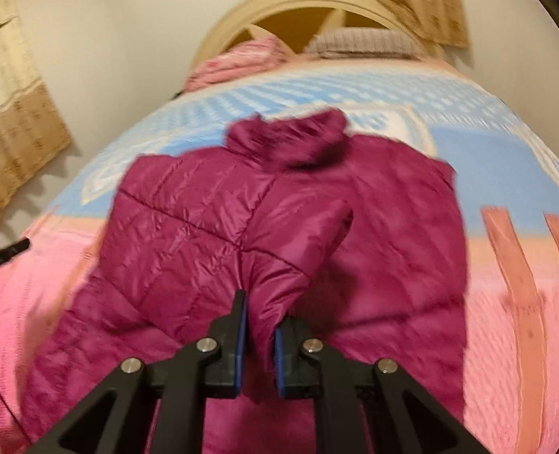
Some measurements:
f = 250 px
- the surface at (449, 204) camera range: 17.9 cm.
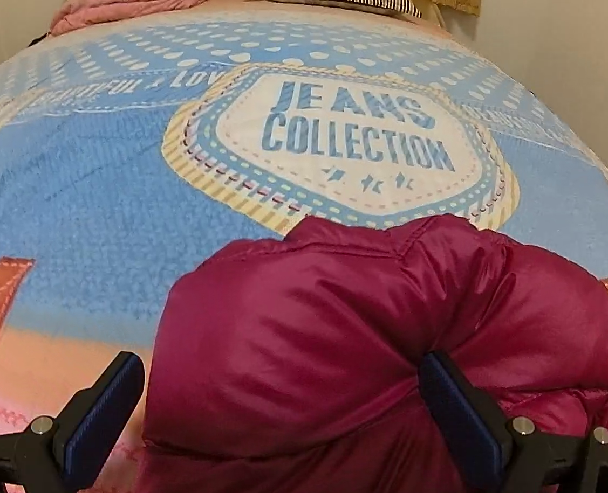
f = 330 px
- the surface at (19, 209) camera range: 17.4 cm.
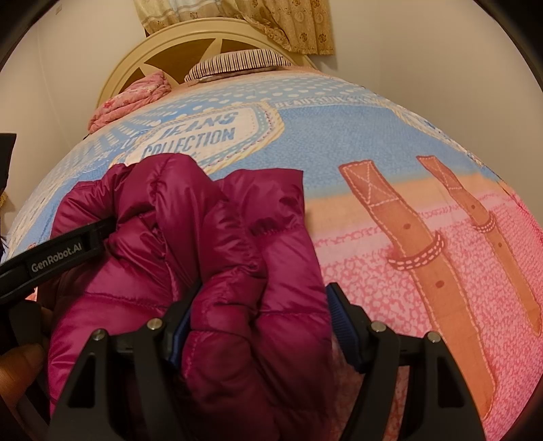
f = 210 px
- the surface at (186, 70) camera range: 108.3 cm.
